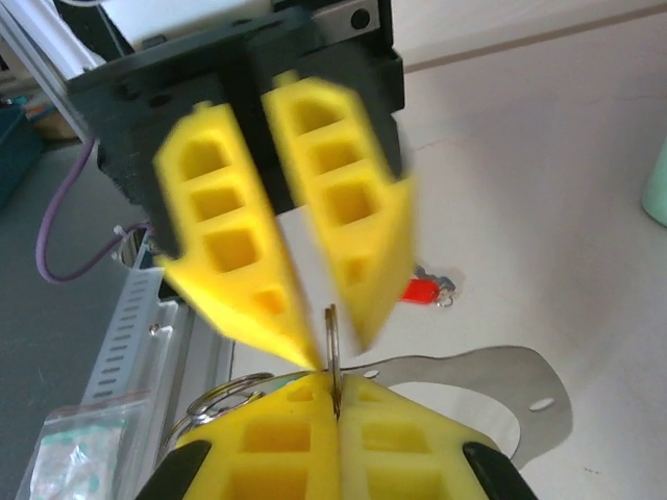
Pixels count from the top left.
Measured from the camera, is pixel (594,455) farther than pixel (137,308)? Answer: No
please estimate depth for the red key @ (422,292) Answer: 33.1 cm, roughly.
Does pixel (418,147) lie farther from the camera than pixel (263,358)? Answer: Yes
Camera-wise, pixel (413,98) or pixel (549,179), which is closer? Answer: That would be pixel (549,179).
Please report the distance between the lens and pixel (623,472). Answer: It's about 22.6 cm away.
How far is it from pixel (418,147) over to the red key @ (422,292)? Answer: approx 21.4 cm
